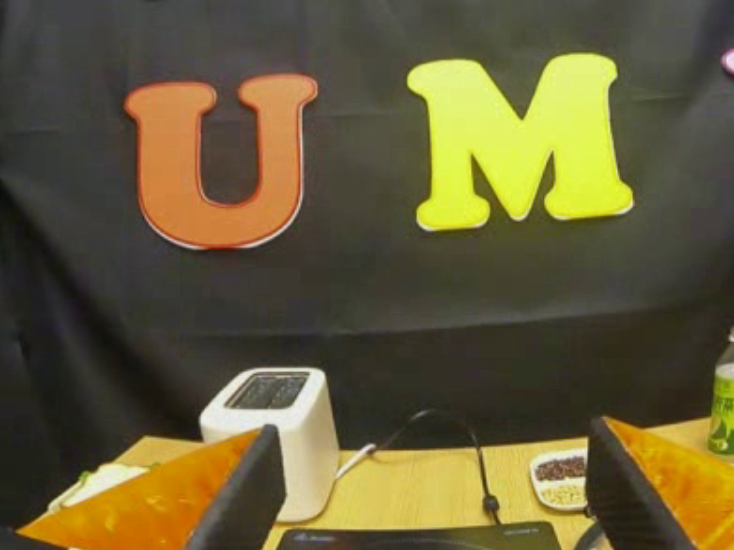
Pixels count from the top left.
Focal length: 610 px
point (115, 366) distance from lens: 0.970 metres
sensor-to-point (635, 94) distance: 0.858 metres
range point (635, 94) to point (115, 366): 1.016 metres
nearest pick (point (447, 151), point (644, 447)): point (644, 447)
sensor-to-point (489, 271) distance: 0.917 metres
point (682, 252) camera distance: 0.869 metres
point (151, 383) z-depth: 0.975 metres
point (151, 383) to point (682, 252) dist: 0.913 metres
